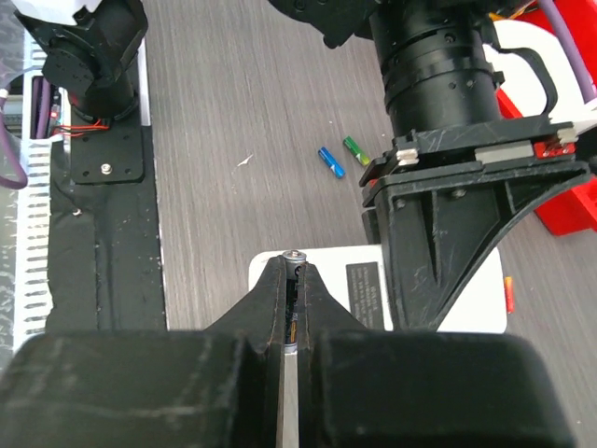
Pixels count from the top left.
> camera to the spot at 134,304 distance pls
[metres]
approx. 0.351 m
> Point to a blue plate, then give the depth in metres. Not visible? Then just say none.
none
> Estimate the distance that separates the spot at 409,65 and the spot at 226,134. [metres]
approx. 0.278 m
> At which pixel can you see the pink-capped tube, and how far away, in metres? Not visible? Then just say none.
none
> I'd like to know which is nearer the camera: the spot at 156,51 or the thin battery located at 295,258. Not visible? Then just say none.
the thin battery located at 295,258
